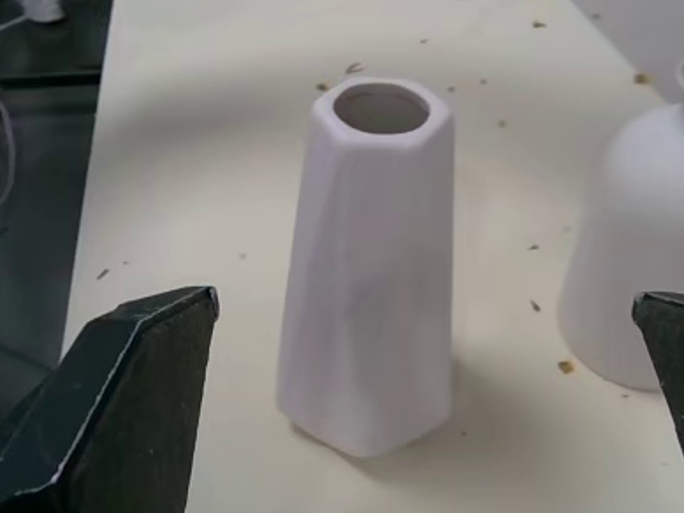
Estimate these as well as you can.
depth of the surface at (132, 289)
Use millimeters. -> 345 mm
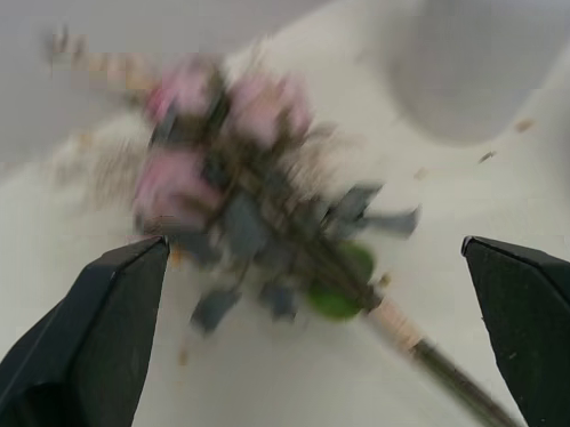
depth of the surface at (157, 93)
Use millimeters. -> 193 mm
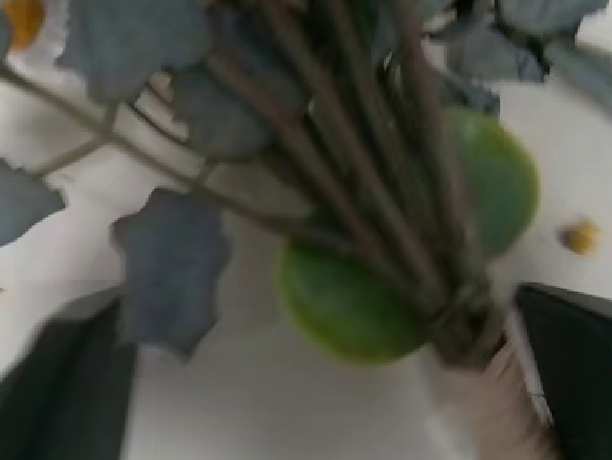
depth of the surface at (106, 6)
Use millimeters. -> 75 mm
